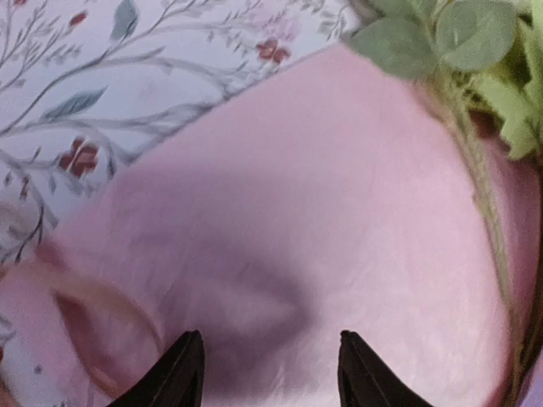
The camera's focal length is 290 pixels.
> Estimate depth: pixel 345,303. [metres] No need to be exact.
0.11
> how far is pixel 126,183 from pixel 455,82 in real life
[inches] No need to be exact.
6
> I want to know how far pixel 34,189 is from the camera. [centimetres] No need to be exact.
9
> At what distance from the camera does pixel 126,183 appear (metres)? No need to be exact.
0.10
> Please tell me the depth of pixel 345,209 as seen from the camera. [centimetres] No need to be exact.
12
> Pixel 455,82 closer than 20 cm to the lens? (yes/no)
yes
